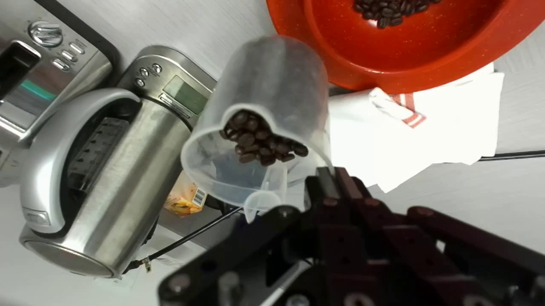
the surface at x=413, y=113 z-depth ... 405 mm.
the red bowl at x=395, y=48 z-depth ... 328 mm.
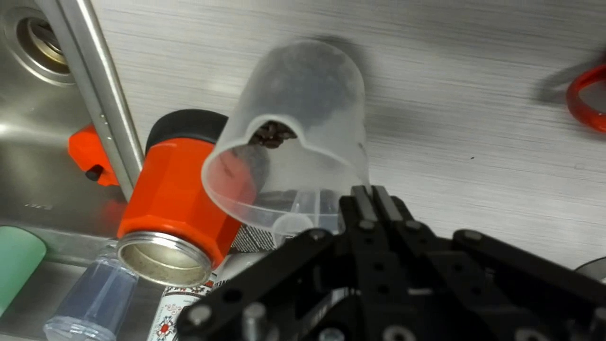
the surface at x=485, y=79 z-depth ... 242 mm.
the jar at x=312, y=85 z-depth ... 179 mm.
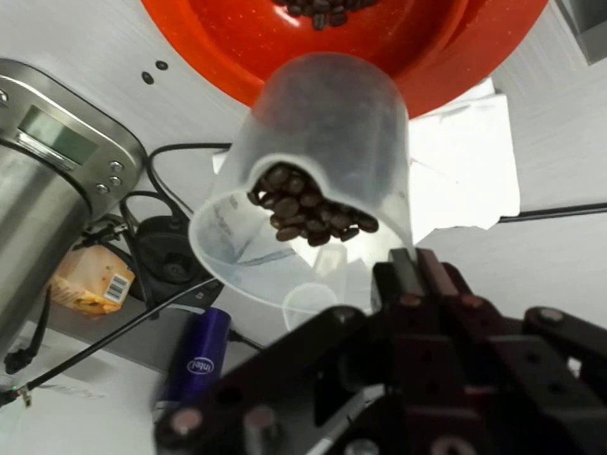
the jar at x=331, y=121 z-depth ... 173 mm.
the surface at x=531, y=208 z-depth ... 479 mm.
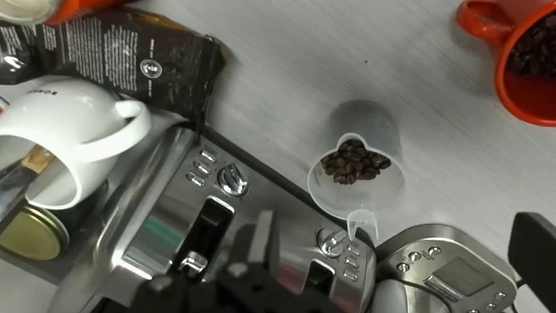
the jar at x=367, y=120 z-depth ... 357 mm.
the red cup at x=545, y=102 z-depth ... 289 mm.
